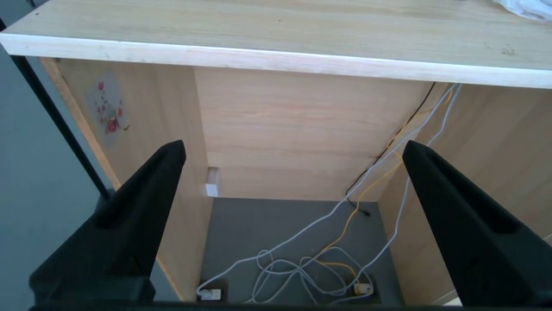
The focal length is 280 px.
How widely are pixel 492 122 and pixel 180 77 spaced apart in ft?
2.499

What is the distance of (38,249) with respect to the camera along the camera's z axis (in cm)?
108.8

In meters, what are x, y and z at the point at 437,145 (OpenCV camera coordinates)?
(0.506, -0.049, 0.914)

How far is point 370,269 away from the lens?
3.706 feet

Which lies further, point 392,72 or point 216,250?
point 216,250

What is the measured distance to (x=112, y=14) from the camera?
264 millimetres

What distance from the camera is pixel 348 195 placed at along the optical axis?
126.2 cm

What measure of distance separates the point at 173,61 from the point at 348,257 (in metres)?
1.081

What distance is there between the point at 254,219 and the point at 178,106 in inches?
26.29

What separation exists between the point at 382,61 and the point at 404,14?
0.140m

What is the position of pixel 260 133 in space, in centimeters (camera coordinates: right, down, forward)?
(-5.2, -9.4, 99.0)

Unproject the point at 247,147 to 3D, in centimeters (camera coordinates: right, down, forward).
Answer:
(-10.3, -4.9, 103.5)

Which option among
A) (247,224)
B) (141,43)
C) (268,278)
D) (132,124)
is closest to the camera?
(141,43)

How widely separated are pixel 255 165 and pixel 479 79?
90.3 cm

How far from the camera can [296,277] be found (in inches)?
42.82

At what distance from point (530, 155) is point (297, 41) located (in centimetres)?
64.8

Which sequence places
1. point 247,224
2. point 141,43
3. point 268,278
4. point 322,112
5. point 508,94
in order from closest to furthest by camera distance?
1. point 141,43
2. point 508,94
3. point 322,112
4. point 268,278
5. point 247,224

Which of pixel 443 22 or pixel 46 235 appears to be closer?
pixel 443 22

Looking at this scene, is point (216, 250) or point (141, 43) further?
point (216, 250)

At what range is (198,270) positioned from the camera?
1018 millimetres

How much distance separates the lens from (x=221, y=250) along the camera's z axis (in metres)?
1.119

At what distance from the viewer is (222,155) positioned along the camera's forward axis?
106.1 cm

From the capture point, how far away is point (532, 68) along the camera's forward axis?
0.244m
